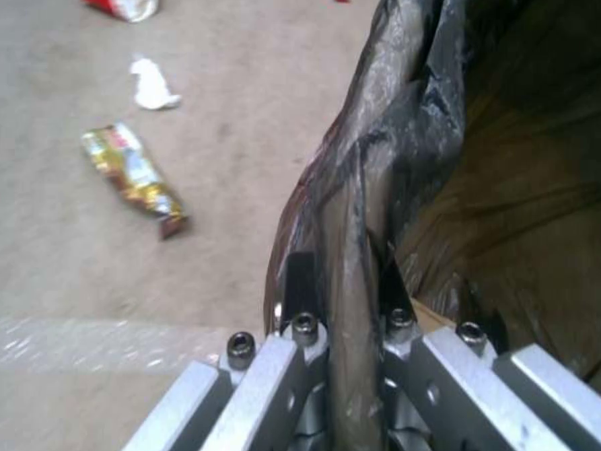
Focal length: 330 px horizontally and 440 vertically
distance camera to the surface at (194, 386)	0.08 m
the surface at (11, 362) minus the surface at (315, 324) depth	0.23 m
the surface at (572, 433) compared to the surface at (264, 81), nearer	the surface at (572, 433)
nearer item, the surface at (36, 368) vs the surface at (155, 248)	the surface at (36, 368)
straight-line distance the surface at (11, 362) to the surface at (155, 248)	0.16 m
